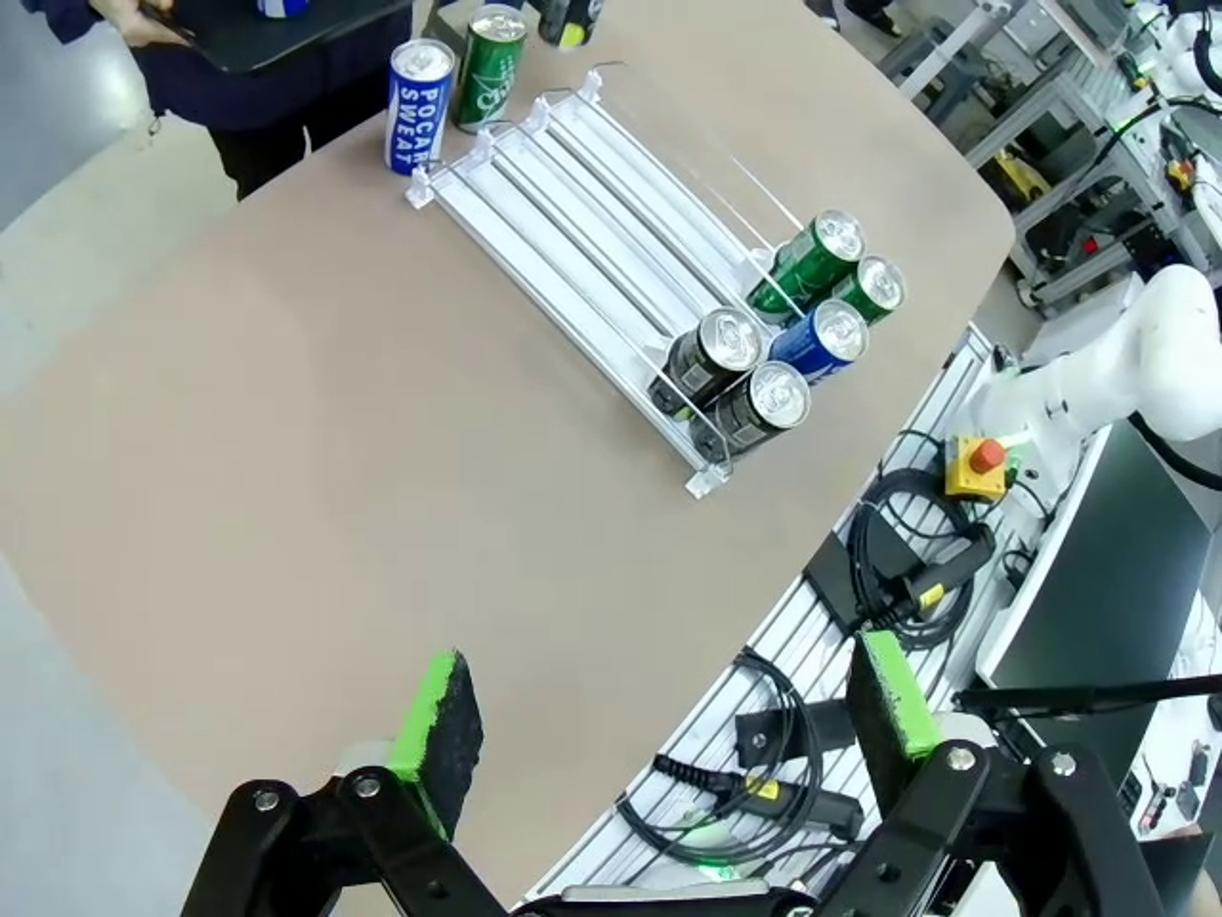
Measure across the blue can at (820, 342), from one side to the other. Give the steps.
Real span ≈ 4.9 cm
Edges: (803, 317), (839, 369)
Apparent span = √((839 − 803)² + (369 − 317)²) = 63 px
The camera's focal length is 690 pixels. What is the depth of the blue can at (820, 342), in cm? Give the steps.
Depth = focal length × real span / apparent span = 690 × 4.9 / 63 = 53.7 cm
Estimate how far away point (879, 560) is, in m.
0.798
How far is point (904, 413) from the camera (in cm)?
69.3
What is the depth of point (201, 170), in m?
1.430
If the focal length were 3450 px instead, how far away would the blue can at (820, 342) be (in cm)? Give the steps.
Depth = focal length × real span / apparent span = 3450 × 4.9 / 63 = 268.3 cm
